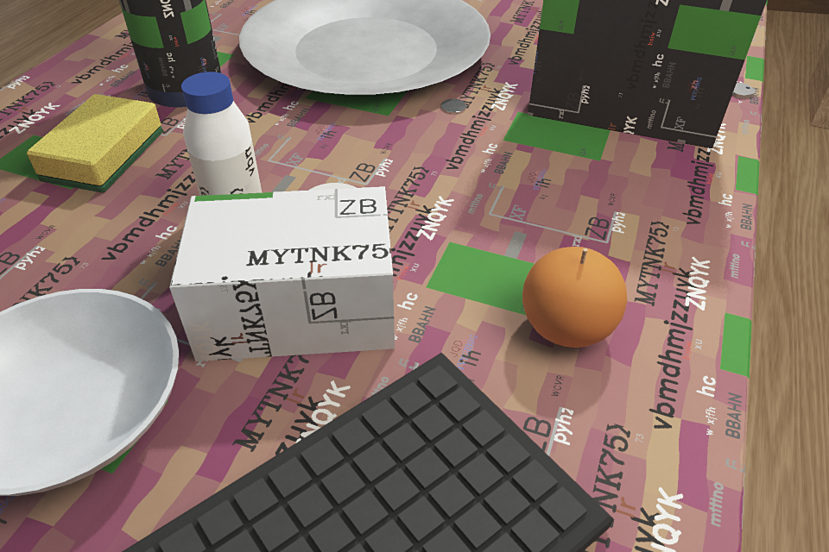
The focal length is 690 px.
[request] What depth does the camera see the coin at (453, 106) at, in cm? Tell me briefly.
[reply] The coin at (453, 106) is at a depth of 61.7 centimeters.
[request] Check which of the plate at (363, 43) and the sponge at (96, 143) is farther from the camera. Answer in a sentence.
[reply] Between the plate at (363, 43) and the sponge at (96, 143), the more distant from the lens is the plate.
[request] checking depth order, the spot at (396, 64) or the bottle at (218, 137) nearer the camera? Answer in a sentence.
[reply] Between the spot at (396, 64) and the bottle at (218, 137), the lens is nearest to the bottle at (218, 137).
